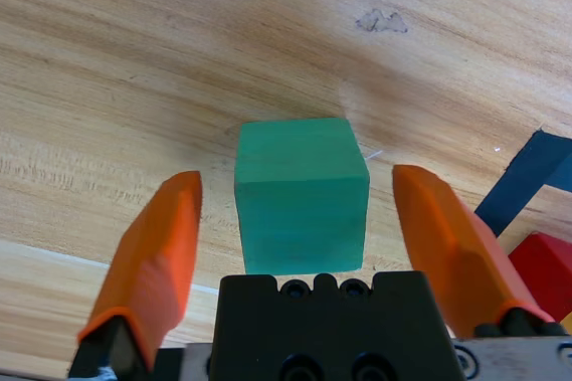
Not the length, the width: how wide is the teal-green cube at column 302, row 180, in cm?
3.8 centimetres.

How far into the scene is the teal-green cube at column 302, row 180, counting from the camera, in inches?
4.4 inches.

